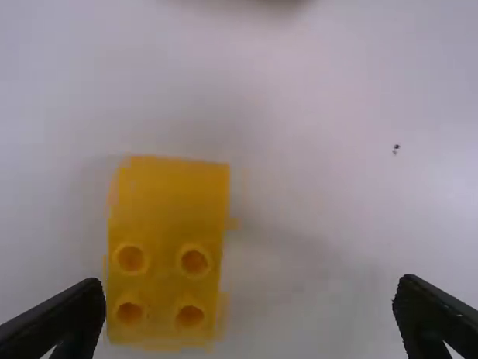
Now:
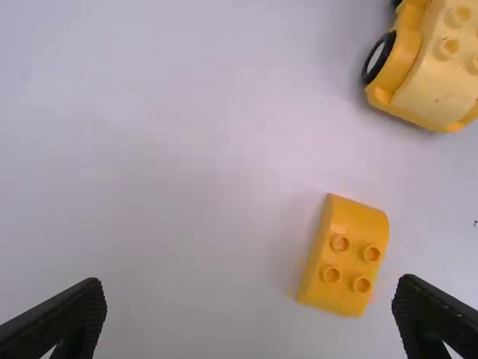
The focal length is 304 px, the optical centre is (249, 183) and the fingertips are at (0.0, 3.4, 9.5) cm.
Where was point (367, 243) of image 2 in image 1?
[177, 247]
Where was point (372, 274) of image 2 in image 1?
[200, 295]
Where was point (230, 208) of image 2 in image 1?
out of view
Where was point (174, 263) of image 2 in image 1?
out of view
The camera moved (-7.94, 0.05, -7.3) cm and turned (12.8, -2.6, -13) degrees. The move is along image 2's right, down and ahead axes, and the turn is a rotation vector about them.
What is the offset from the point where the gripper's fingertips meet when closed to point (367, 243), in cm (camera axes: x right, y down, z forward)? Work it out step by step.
Match in image 1: (177, 247)
Lens distortion: small
With the camera's turn undone = (177, 247) rotated by (-12.8, 2.6, 13) degrees = (166, 303)
Disparity in x = 166 - 367 = -201 px
Pixels from centre = 166 - 249 = -83 px
Depth = (focal length · move right - pixels from centre · move ahead) / disparity = (304 · (-7.94) - (-83) · (-7.3)) / (-201) = (-2413.76 - 605.9) / (-201) = -3019.66 / (-201) = 15.0 cm
Right of the camera = (x - centre x) · depth / focal length = (367 - 249) · 15.0 / 304 = 5.8 cm
Down from the camera = (y - centre y) · depth / focal length = (243 - 183) · 15.0 / 304 = 3.0 cm
Offset = (right, down, depth) - fingertips = (5.8, 3.0, 15.0) - (0.0, 3.4, 9.5) = (5.8, -0.4, 5.5) cm
Between the fingers? no
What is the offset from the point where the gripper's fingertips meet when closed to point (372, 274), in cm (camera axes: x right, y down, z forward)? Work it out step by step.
Match in image 1: (200, 295)
Lens distortion: small
With the camera's turn undone = (200, 295) rotated by (-12.8, 2.6, 13) degrees = (175, 364)
Disparity in x = 175 - 372 = -197 px
Pixels from centre = 175 - 249 = -74 px
Depth = (focal length · move right - pixels from centre · move ahead) / disparity = (304 · (-7.94) - (-74) · (-7.3)) / (-197) = (-2413.76 - 540.2) / (-197) = -2953.96 / (-197) = 15.0 cm
Right of the camera = (x - centre x) · depth / focal length = (372 - 249) · 15.0 / 304 = 6.1 cm
Down from the camera = (y - centre y) · depth / focal length = (274 - 183) · 15.0 / 304 = 4.5 cm
Offset = (right, down, depth) - fingertips = (6.1, 4.5, 15.0) - (0.0, 3.4, 9.5) = (6.1, 1.1, 5.5) cm
Between the fingers? no
